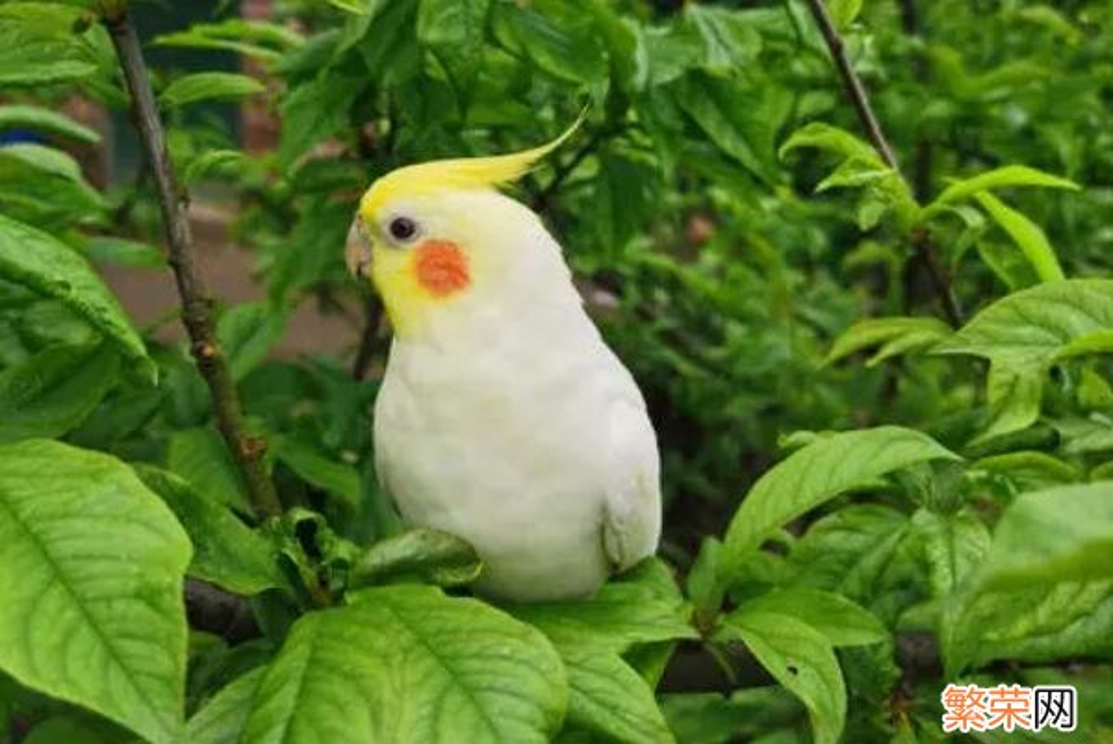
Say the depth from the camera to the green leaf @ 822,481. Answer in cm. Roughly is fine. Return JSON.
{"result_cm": 72}
